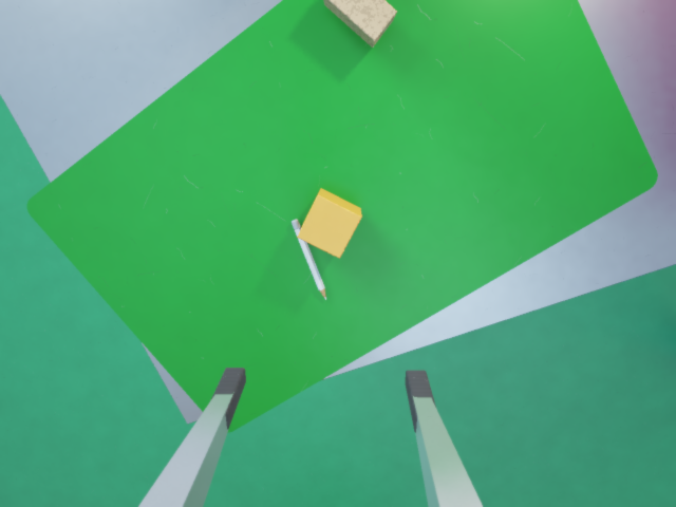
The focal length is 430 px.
Measured point to point, the pencil located at column 310, row 259 and the cube located at column 330, row 223 are 7.4 cm apart.
The range from the camera to the box located at column 363, row 17 is 41.1 cm.
Measured from the camera, the farther of point column 332, row 47 and point column 344, row 493 is point column 344, row 493.
As the crow flies, point column 344, row 493 to the box located at column 363, row 17 is 163.5 cm.
The camera is separated from the cube located at column 330, row 223 by 45.4 cm.
The distance from point column 332, row 47 to point column 265, row 485 is 159.6 cm.
From the lens, the pencil located at column 310, row 259 is about 51.2 cm away.
In the depth comparison of point column 557, row 239 and point column 265, row 485, the closer one is point column 557, row 239.
